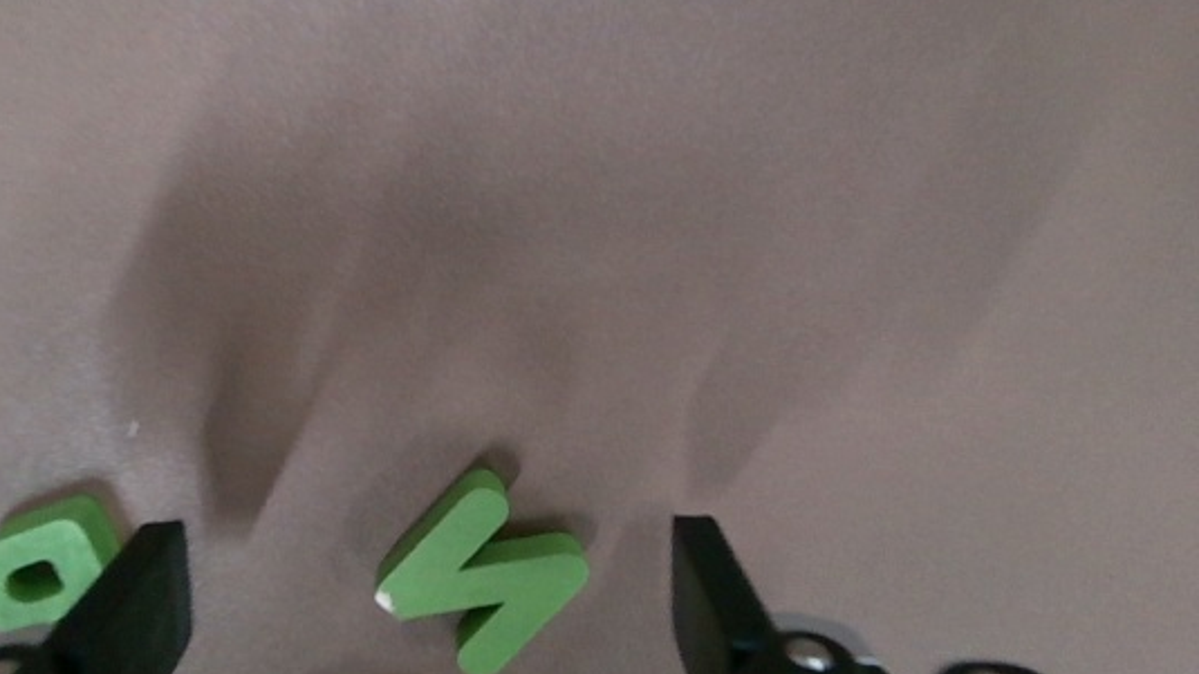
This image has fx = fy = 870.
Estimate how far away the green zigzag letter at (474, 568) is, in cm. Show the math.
Physical span ≈ 3.1 cm
Edge pixels: (417, 523), (543, 623)
Span in pixels = √((543 - 417)² + (623 - 523)²) = 161 px
Distance from the camera = focal length × physical span / span in pixels = 870 × 3.1 / 161 = 16.8 cm
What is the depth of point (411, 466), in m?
0.162
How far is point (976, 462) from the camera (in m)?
0.171
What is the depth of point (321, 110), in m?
0.148
